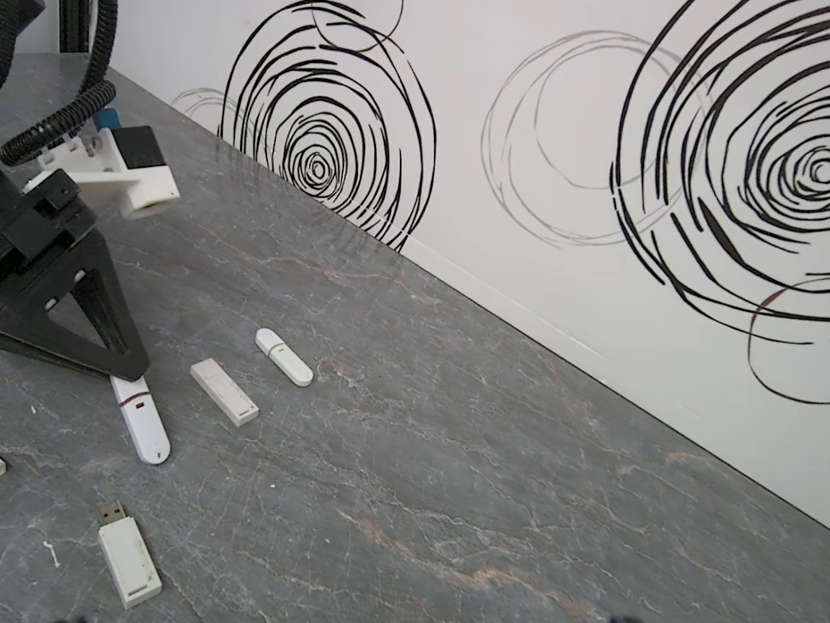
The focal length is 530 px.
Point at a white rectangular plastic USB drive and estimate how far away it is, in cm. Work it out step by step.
Position in the image: (223, 390)
Opposite edges: (199, 362), (249, 420)
Apparent span = sqrt((249 - 199)^2 + (420 - 362)^2) = 77 px
Physical span: about 5.6 cm
Depth = focal length * physical span / apparent span = 530 * 5.6 / 77 = 38.5 cm
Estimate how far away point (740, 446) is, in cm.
54.8
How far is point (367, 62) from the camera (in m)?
0.619
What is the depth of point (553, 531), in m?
0.384
